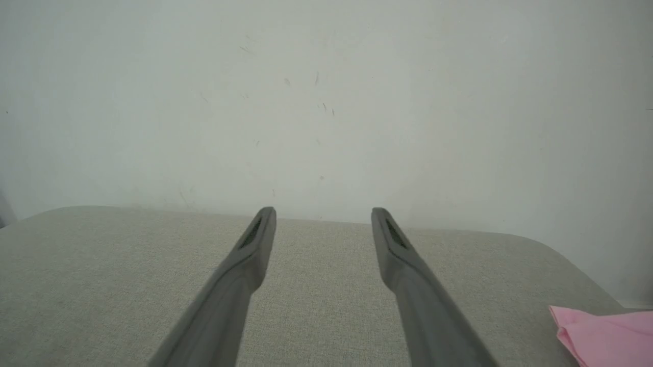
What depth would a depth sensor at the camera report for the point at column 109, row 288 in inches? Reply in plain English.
The depth is 12 inches.
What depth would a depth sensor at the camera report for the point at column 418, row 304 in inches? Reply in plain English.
The depth is 3 inches.
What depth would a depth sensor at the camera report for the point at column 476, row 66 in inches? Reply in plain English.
The depth is 18 inches.
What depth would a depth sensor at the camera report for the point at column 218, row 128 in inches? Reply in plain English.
The depth is 23 inches.
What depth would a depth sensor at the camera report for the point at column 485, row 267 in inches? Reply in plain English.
The depth is 14 inches.
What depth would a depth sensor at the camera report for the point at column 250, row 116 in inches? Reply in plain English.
The depth is 22 inches.
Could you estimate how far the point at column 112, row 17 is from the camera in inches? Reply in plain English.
I'd estimate 21 inches.
